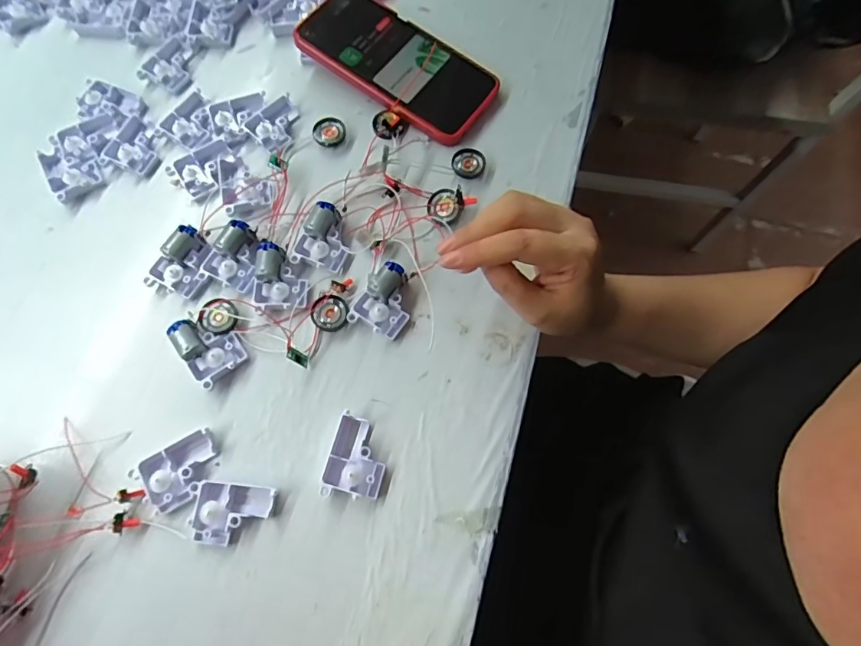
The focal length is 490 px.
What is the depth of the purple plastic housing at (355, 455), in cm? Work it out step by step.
Edge pixels: (352, 415), (352, 497)
Actual span: about 5.1 cm
Span in the image = 497 - 415 = 82 px
Depth = focal length * actual span / span in the image = 490 * 5.1 / 82 = 30.5 cm
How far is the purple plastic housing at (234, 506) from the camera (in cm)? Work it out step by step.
Edge pixels: (193, 512), (273, 512)
Actual span: about 4.9 cm
Span in the image = 273 - 193 = 80 px
Depth = focal length * actual span / span in the image = 490 * 4.9 / 80 = 30.0 cm
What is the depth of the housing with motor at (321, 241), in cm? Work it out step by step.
Edge pixels: (325, 201), (325, 270)
Actual span: about 5.0 cm
Span in the image = 270 - 201 = 69 px
Depth = focal length * actual span / span in the image = 490 * 5.0 / 69 = 35.5 cm
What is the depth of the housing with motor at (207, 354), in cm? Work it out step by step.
Edge pixels: (170, 324), (212, 387)
Actual span: about 5.1 cm
Span in the image = sqrt((212 - 170)^2 + (387 - 324)^2) = 76 px
Depth = focal length * actual span / span in the image = 490 * 5.1 / 76 = 32.9 cm
